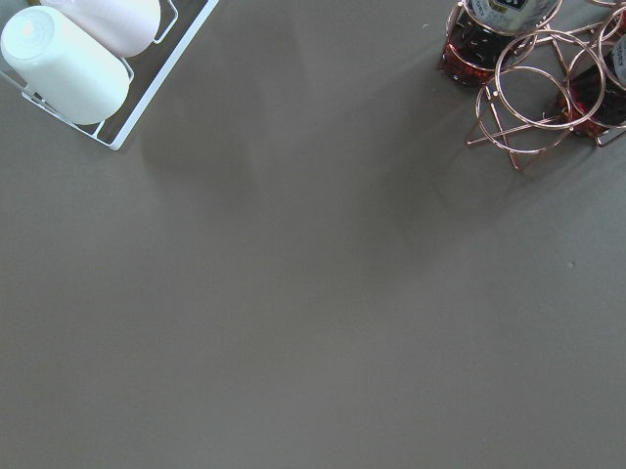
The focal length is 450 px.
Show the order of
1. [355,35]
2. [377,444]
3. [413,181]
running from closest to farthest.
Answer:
[377,444] → [413,181] → [355,35]

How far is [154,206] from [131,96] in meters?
0.13

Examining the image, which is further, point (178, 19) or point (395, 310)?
point (178, 19)

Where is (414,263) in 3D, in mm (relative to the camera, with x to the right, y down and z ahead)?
(101, 26, 458)

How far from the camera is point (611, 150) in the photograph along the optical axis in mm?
464

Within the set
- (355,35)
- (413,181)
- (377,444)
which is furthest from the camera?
(355,35)

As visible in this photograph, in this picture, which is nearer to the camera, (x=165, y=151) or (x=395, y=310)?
(x=395, y=310)

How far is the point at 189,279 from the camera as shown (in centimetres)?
47.3

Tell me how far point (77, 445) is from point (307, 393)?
9.27 inches

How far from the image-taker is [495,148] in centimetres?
47.4

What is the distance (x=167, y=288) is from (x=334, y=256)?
176 millimetres

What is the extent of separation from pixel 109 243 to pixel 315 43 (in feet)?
1.04

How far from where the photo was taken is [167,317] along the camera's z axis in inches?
18.41

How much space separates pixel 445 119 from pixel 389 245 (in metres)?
0.15

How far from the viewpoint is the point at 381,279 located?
0.46 meters

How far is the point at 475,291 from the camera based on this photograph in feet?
1.47

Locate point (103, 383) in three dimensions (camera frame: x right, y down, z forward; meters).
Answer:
(-0.213, 0.148, 0.460)

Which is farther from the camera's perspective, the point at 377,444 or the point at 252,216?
the point at 252,216

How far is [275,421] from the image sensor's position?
440 mm

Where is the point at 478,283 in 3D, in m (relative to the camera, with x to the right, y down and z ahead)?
(0.163, 0.046, 0.450)

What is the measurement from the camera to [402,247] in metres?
0.46

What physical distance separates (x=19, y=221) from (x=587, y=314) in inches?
23.57

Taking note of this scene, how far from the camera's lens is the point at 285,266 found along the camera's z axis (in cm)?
46.8
